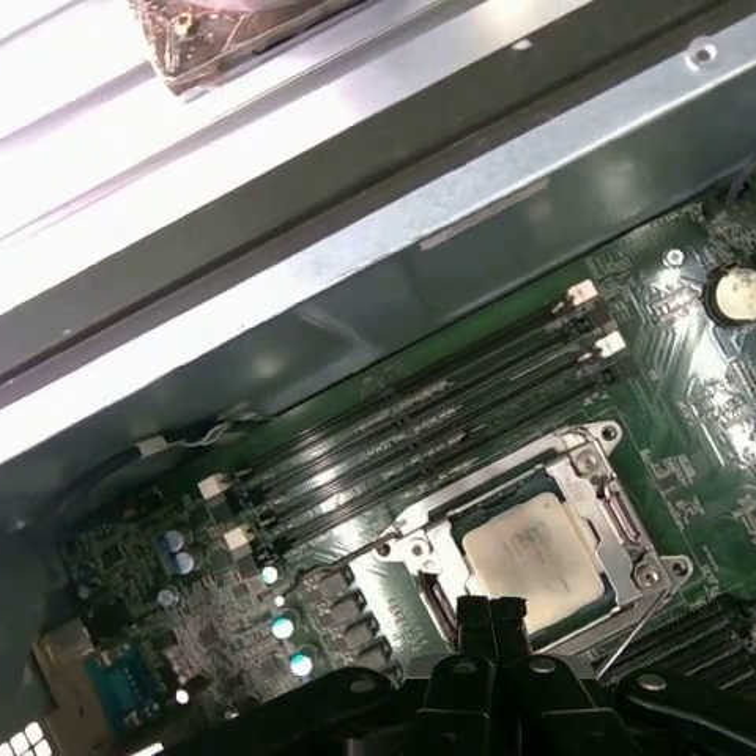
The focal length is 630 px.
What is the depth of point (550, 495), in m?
0.223
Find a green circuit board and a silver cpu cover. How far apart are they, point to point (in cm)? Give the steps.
Green circuit board: at (728, 410), depth ~ 23.1 cm
Silver cpu cover: at (542, 528), depth ~ 22.3 cm
Difference across the image ~ 8.2 cm
Depth difference = 23.1 - 22.3 = 0.8 cm
Distance = sqrt(difference across the image**2 + depth difference**2) = sqrt(8.2**2 + 0.8**2) = 8.2 cm
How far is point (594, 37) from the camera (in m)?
0.086
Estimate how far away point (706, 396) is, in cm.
23.1
